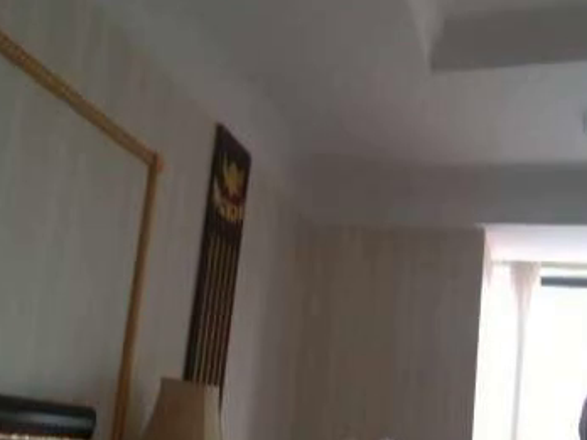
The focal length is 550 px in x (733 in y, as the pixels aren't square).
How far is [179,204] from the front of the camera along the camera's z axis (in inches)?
97.84

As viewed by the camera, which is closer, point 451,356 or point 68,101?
point 68,101

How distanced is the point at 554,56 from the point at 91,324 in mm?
1996

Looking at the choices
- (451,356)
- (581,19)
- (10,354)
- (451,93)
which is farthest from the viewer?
(451,356)

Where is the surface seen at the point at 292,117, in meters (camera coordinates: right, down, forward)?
(0.002, -0.420, 3.132)

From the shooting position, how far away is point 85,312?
2006 millimetres

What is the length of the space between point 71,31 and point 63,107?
0.660 ft

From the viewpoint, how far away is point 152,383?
7.532 ft

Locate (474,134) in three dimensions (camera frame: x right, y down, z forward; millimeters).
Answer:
(970, -341, 2906)

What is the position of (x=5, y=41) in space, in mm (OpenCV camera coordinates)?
(-854, -393, 1771)

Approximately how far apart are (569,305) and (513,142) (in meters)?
1.64

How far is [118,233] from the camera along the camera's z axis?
2.16 m

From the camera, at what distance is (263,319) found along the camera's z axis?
3.14 meters

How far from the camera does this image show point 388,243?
3532 millimetres

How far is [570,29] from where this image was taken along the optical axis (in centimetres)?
224.7

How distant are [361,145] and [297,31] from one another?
0.91 meters

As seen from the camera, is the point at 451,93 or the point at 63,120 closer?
the point at 63,120

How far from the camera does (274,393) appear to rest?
10.718ft

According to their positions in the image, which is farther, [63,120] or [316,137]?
[316,137]

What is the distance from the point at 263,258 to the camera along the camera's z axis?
3.14 metres

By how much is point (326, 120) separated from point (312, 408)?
1354 mm

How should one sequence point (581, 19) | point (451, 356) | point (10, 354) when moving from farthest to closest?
1. point (451, 356)
2. point (581, 19)
3. point (10, 354)

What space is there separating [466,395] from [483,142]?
1104mm
